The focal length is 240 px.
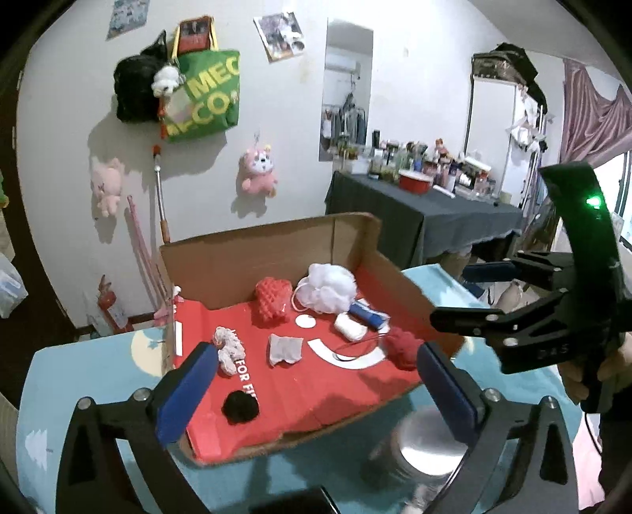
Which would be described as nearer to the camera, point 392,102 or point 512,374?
point 512,374

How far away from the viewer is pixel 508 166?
1208 millimetres

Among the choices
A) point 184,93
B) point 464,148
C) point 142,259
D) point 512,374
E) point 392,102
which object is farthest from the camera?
point 464,148

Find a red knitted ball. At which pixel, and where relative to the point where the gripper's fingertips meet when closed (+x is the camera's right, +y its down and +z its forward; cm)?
[403,348], offset (11.9, 6.7, 17.5)

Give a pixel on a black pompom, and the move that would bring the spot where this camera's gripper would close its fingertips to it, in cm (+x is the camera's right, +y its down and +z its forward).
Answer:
[240, 407], offset (-8.2, 10.8, 9.2)

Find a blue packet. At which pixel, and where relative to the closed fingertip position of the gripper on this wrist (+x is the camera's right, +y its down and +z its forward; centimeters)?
(369, 312), offset (8.5, 2.7, 24.7)

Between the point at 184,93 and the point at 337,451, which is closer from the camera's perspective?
the point at 337,451

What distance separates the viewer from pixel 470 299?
438 mm

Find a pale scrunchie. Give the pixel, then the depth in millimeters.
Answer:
(228, 348), 284 millimeters

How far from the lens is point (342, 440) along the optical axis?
0.227m

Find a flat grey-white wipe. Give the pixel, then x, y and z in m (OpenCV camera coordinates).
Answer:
[284,349], at (-0.042, 0.100, 0.311)

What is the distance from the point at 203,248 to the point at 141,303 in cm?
120.9

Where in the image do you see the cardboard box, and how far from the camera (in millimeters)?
(245, 253), 355 millimeters

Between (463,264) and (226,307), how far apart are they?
1409 mm

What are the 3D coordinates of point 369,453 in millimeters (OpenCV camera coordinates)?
(59, 200, 212)

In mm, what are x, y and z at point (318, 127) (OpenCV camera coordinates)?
(11, -739, 1067)

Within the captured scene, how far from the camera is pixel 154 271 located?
1090 millimetres

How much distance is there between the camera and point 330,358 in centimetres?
32.0

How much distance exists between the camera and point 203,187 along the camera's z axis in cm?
100.2

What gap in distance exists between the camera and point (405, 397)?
27.3 cm

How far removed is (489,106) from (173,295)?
2.138 metres

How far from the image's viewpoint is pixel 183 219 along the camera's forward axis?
1.040 m

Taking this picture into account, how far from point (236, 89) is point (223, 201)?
54.8cm
